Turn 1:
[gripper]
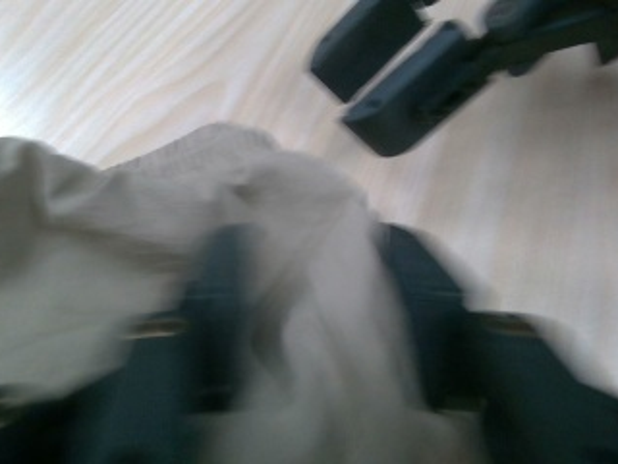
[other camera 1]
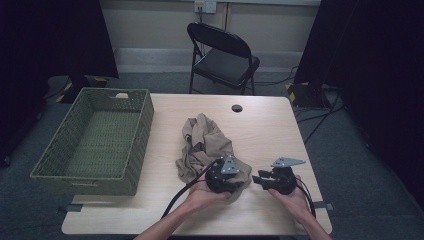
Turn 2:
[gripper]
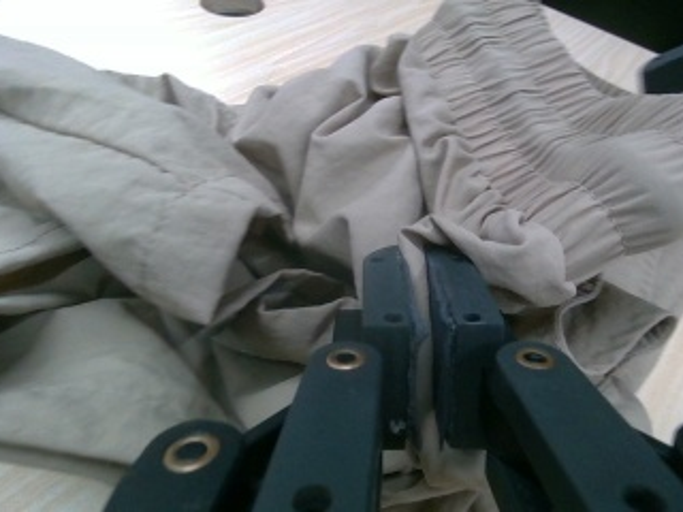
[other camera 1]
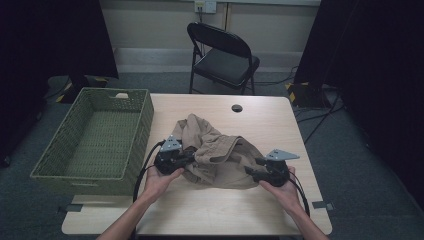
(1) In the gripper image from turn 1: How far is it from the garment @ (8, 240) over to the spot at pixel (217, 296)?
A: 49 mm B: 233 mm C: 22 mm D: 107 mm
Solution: D
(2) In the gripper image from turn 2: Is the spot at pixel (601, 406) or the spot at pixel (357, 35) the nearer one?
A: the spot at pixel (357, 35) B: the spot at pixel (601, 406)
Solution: B
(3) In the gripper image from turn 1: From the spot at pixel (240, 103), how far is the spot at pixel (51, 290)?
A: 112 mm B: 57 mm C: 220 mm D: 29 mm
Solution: A
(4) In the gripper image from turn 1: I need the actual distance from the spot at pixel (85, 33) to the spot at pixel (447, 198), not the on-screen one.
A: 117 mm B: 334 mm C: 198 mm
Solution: C
